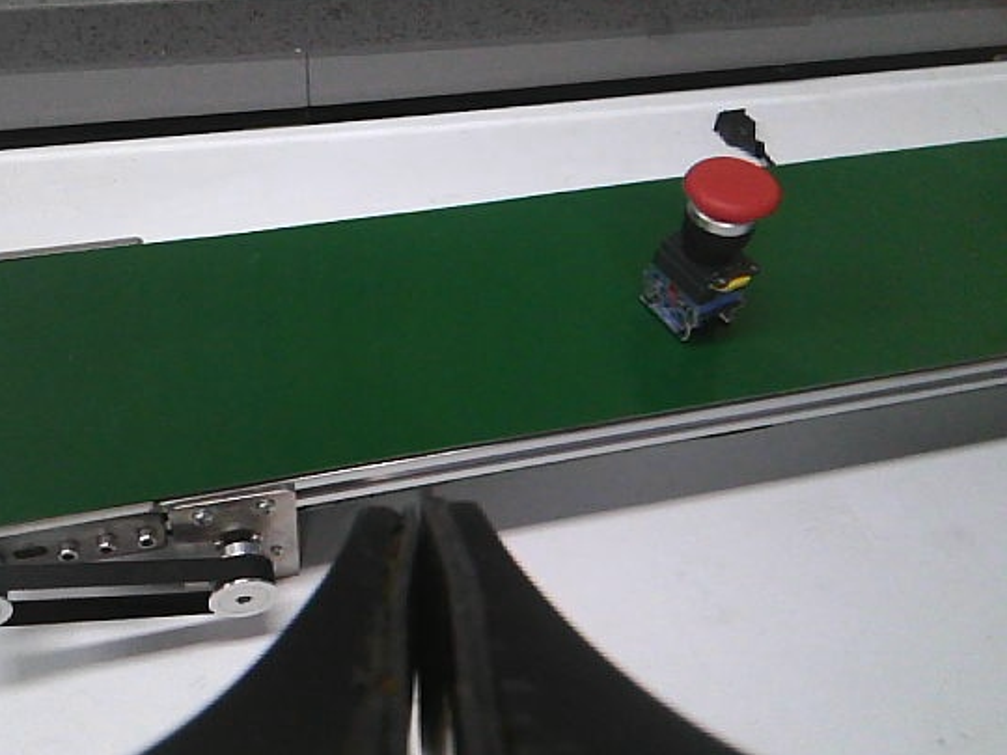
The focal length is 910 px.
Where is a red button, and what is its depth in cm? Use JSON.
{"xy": [733, 191], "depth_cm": 36.7}
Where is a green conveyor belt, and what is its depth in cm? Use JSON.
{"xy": [137, 373], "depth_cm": 39.3}
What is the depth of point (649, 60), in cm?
65.5
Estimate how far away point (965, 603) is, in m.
0.41
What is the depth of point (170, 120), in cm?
61.7
